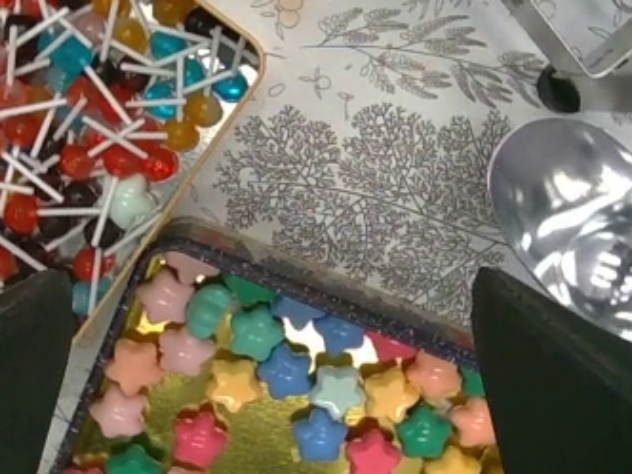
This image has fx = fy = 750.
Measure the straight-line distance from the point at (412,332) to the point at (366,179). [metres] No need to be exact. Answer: Around 0.07m.
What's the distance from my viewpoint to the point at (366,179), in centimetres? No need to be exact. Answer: About 32cm.
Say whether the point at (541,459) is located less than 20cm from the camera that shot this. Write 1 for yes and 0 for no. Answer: 1
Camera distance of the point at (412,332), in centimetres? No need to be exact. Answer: I'd estimate 29cm.
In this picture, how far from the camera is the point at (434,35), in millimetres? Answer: Roughly 310mm from the viewpoint.
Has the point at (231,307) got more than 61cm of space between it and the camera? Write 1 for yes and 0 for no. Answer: 0
